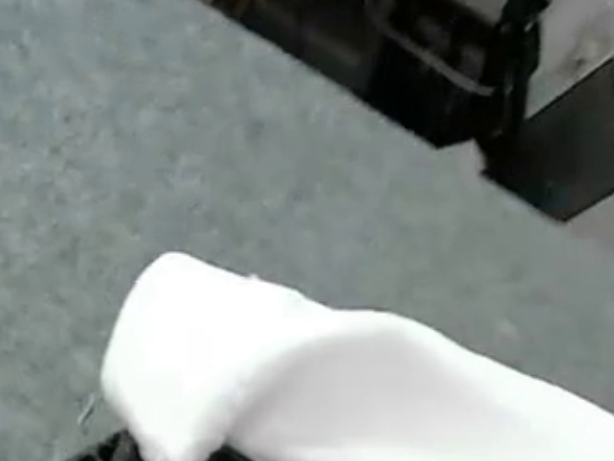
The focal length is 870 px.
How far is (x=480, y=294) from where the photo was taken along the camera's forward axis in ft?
1.672

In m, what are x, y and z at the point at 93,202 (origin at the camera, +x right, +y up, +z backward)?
(-0.106, 0.014, -0.429)

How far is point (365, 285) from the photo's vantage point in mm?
476

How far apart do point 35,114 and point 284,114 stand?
145 millimetres

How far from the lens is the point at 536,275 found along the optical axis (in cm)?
53.8

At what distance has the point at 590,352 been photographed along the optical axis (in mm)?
527

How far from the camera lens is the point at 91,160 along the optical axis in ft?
1.445

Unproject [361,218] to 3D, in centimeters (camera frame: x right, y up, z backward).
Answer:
(3.0, 0.7, -49.8)

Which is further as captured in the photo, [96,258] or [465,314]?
[465,314]

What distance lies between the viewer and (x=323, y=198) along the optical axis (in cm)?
49.4

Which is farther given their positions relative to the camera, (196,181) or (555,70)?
(555,70)

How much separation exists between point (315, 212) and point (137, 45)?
136 millimetres

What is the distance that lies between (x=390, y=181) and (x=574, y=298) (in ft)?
0.431

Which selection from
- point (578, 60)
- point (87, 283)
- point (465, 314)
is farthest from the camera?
point (578, 60)

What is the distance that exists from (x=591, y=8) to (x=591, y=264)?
2.318ft

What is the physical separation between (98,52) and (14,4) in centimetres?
5.1

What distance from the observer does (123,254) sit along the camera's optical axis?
0.423 meters

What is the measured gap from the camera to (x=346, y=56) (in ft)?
4.100

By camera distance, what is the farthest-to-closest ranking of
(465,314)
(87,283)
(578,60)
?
(578,60) → (465,314) → (87,283)

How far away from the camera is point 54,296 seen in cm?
39.5

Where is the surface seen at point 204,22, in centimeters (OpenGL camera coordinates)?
(-6.0, 12.1, -51.8)

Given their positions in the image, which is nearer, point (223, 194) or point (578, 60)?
point (223, 194)

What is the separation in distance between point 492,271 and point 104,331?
23.7 cm
